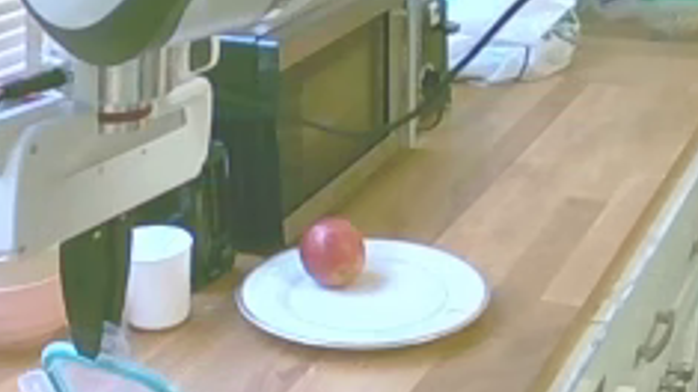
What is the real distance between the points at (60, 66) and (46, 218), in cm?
8.5
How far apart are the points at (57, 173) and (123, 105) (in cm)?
5.8
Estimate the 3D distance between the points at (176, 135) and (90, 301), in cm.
12.0
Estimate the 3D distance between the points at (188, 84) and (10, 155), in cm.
14.7
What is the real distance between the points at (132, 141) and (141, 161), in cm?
1.6
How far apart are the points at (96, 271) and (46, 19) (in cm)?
22.7
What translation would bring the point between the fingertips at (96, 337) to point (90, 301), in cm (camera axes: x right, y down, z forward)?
-0.1, -2.3, -2.9
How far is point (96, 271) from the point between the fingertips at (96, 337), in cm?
6.0
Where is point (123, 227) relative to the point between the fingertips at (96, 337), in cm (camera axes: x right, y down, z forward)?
2.0, -7.0, -3.3
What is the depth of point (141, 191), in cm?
73.5
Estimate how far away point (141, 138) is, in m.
0.722
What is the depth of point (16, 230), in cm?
64.2
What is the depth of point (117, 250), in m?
0.745
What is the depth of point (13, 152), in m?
0.628
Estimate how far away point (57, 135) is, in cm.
64.6
